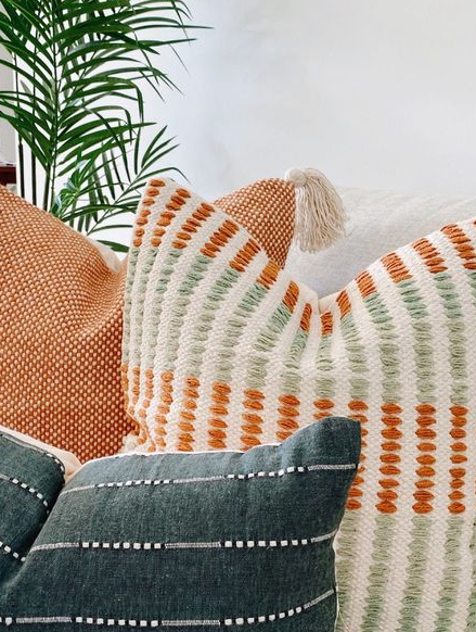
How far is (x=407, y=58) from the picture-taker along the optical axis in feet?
4.35

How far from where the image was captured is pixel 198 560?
0.58 m

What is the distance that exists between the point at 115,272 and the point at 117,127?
532mm

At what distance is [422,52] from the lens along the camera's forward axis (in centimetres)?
130

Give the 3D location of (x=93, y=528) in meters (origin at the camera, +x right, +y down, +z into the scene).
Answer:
(-0.10, 0.15, 0.61)

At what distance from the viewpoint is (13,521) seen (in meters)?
0.63

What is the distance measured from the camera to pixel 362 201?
3.57 feet

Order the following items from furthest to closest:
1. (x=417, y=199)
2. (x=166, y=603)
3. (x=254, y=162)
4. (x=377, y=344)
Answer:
(x=254, y=162), (x=417, y=199), (x=377, y=344), (x=166, y=603)

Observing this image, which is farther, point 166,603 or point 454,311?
point 454,311

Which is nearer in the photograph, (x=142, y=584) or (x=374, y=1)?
(x=142, y=584)

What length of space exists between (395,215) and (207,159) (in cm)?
81

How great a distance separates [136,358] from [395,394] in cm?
24

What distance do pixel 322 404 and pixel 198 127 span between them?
3.83ft

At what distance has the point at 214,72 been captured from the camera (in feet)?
5.62

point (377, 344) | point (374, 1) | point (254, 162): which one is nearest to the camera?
point (377, 344)

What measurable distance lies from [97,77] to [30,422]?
0.79 m

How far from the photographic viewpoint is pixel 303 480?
0.57 metres

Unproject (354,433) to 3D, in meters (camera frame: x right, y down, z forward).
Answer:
(0.08, 0.08, 0.58)

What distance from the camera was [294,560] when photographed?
58cm

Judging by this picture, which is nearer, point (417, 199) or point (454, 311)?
point (454, 311)

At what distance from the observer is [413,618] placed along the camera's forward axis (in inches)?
28.4

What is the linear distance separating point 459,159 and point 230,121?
0.55 m

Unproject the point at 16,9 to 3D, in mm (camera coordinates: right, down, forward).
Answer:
(-367, -508, 1396)
